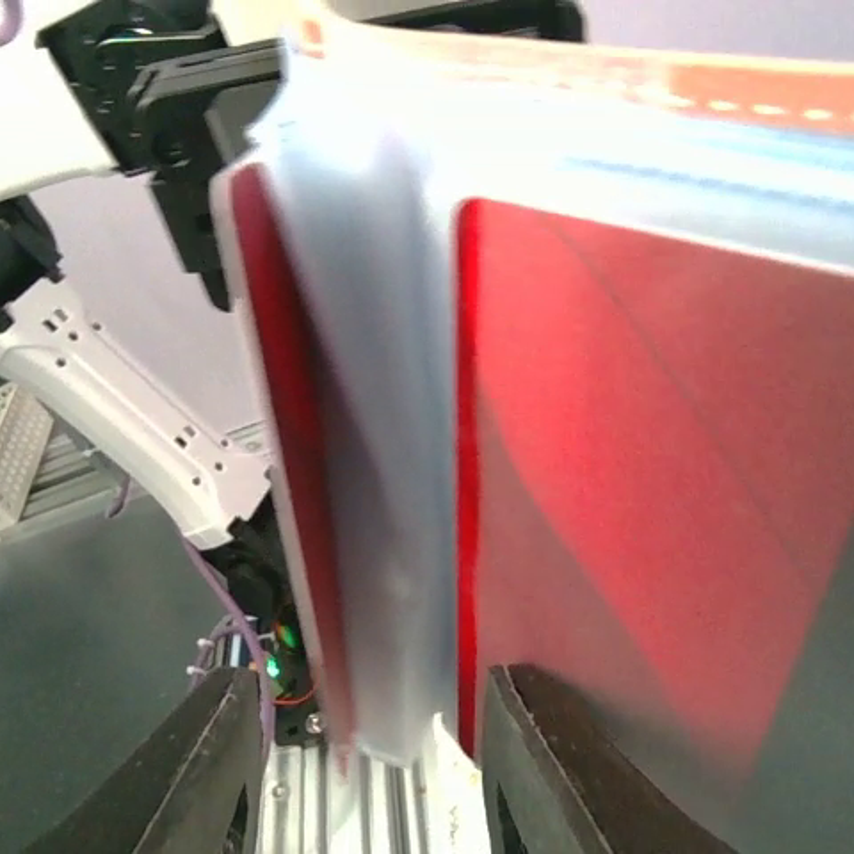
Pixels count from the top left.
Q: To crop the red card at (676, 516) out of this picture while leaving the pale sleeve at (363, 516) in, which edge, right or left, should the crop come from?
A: Right.
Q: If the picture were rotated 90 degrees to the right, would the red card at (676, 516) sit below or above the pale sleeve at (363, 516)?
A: Below.
